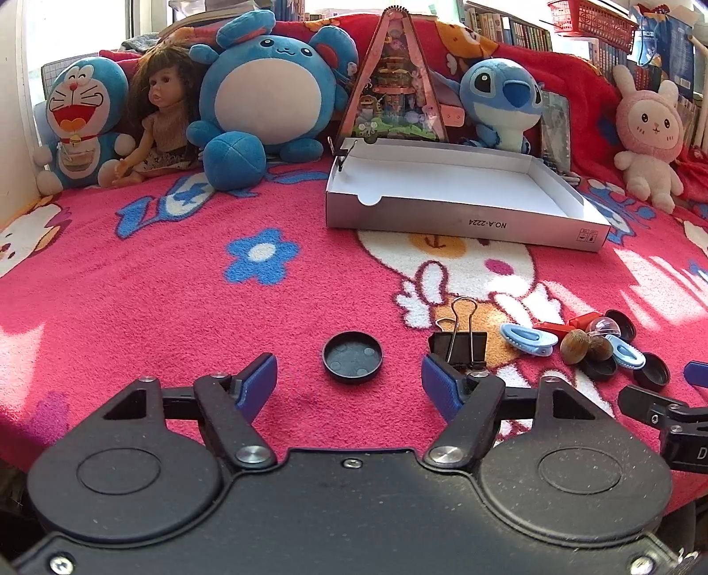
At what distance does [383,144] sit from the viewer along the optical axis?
0.462m

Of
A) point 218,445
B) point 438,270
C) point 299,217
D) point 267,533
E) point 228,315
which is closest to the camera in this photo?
point 267,533

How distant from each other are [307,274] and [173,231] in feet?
0.543

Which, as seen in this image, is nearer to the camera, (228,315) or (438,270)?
(228,315)

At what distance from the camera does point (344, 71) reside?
0.433m

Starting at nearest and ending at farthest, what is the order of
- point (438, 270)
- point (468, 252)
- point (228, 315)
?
point (228, 315)
point (438, 270)
point (468, 252)

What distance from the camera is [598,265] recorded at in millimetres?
273

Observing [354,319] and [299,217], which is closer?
[354,319]

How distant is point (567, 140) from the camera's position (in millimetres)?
503

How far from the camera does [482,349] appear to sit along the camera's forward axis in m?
0.181

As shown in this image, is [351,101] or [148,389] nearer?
[148,389]

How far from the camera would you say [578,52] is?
45.4cm

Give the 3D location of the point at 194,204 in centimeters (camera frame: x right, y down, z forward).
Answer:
(-18.1, -8.5, 34.4)

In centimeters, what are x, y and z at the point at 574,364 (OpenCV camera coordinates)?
(15.0, 5.8, 18.0)

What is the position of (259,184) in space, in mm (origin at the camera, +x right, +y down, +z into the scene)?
(-113, -115, 384)

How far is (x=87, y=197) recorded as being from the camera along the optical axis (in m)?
0.380

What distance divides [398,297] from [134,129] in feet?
1.717

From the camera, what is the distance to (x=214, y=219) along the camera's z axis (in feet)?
1.050

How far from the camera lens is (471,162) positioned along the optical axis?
0.463 metres

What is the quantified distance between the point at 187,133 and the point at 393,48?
1.046 ft

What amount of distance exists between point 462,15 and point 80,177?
766 millimetres

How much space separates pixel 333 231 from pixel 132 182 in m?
0.365

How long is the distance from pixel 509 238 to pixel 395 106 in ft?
0.951
